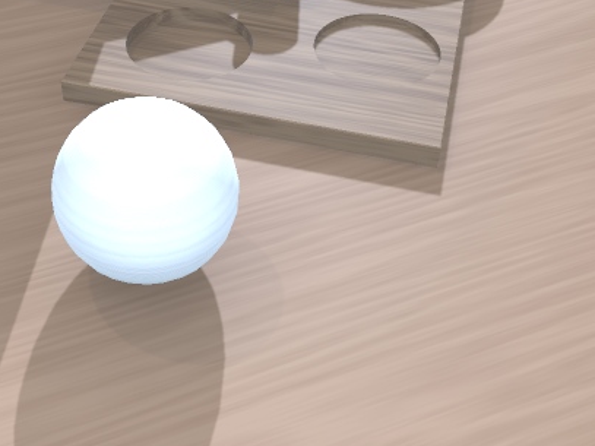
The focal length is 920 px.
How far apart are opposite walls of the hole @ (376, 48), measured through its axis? ~5.0 centimetres
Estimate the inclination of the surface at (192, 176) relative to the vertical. ~41 deg
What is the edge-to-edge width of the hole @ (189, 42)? ~5.1 centimetres
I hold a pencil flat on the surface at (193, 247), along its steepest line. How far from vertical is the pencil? ~0 deg
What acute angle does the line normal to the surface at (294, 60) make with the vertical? ~0 deg
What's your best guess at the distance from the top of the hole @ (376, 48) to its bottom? ~0.3 centimetres
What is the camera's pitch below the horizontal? ~45 deg
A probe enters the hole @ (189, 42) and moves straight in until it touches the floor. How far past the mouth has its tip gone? ~0.6 centimetres
